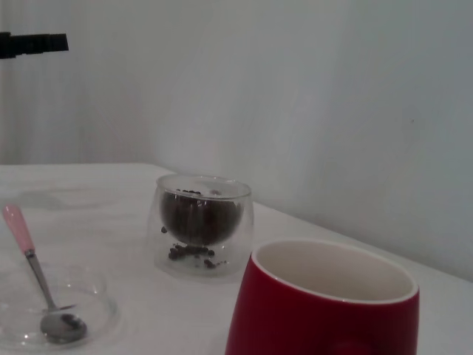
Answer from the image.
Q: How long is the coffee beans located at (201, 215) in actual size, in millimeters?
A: 66
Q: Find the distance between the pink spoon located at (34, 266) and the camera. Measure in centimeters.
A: 33.7
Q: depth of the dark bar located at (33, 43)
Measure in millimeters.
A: 486
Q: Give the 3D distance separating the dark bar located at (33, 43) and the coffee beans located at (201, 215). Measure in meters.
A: 0.281
